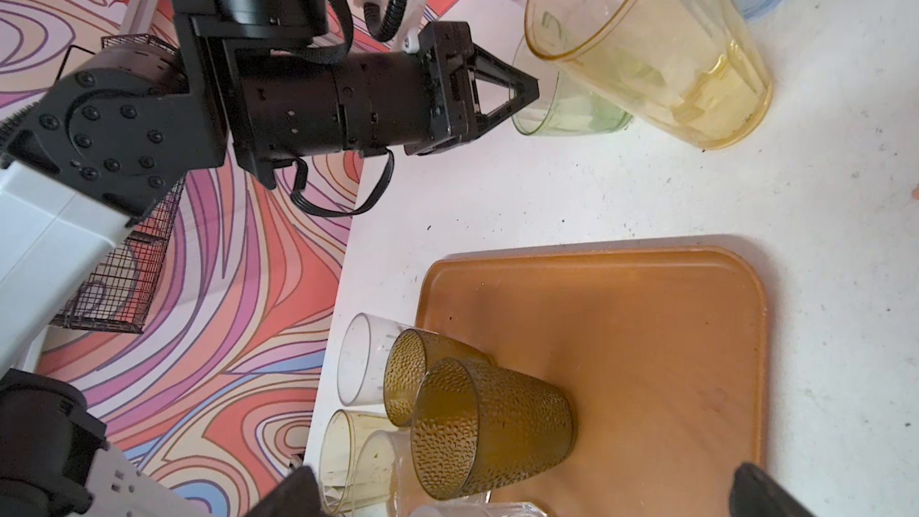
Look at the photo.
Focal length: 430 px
To center the gripper on the orange-brown rectangular tray at (642, 329), go left or right? The answer is right.
From the fingertips, how far forward (along the gripper axis) is the orange-brown rectangular tray at (642, 329)? Report lengths in cm. That'd be 16.9 centimeters.
